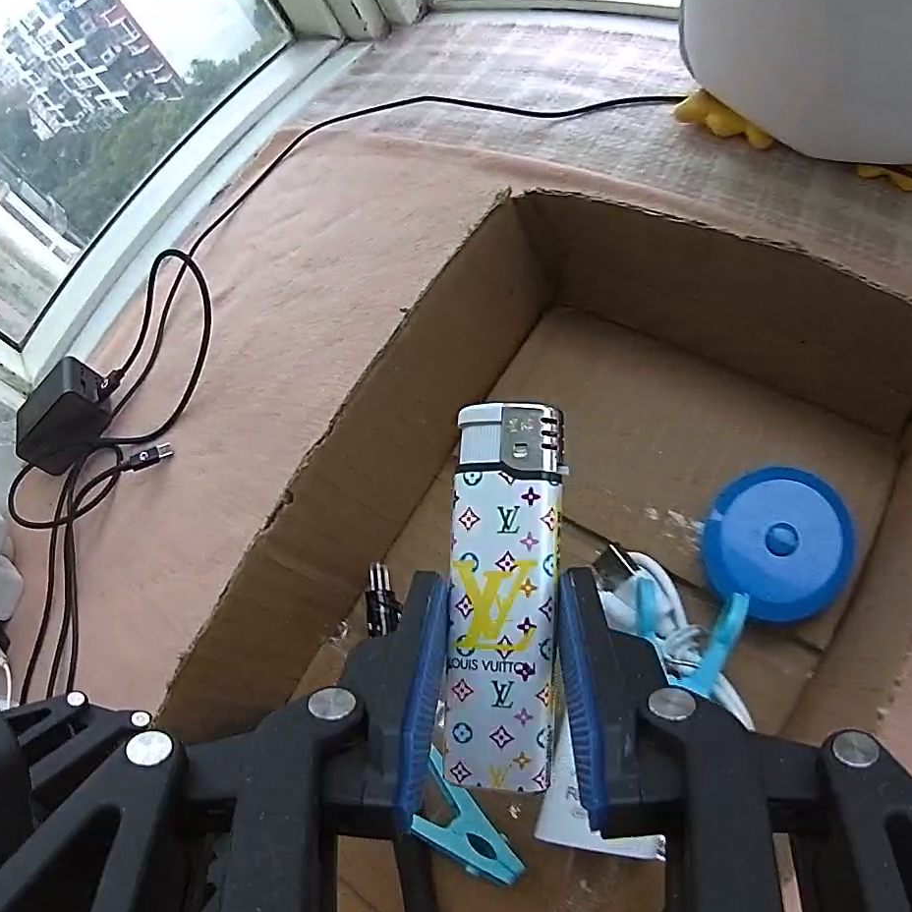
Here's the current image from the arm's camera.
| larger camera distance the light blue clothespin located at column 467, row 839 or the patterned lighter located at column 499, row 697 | the light blue clothespin |
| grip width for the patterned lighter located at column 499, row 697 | 2.0 centimeters |
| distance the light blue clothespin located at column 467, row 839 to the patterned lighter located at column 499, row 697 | 9.1 centimeters |
